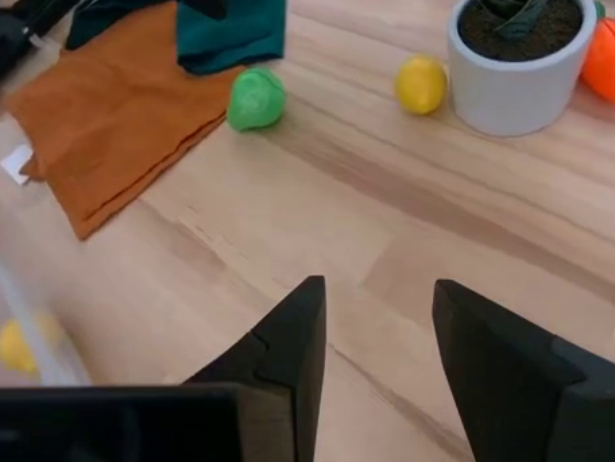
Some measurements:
1. Suppose the green ball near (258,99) is pushed on its left side, camera view. Does it slide toward the small yellow fruit near (422,83)?
yes
2. In the camera image, the small yellow fruit near (422,83) is present on which side of the orange carrot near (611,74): left or right?
left
3. If the gripper needs to reach the orange carrot, does it go left or right from the camera's viewpoint?
right
